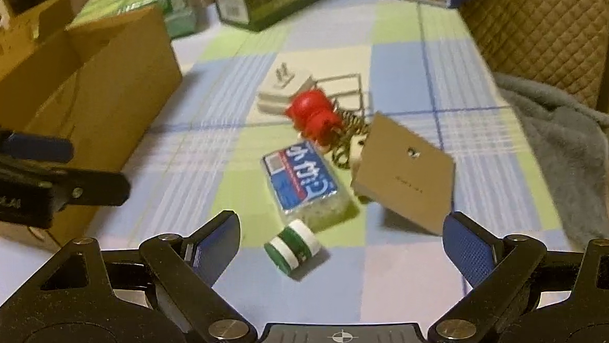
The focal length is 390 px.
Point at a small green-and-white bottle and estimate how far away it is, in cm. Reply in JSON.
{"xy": [292, 246], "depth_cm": 27.9}
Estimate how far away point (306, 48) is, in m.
0.590
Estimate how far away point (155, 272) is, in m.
0.073
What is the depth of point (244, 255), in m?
0.305
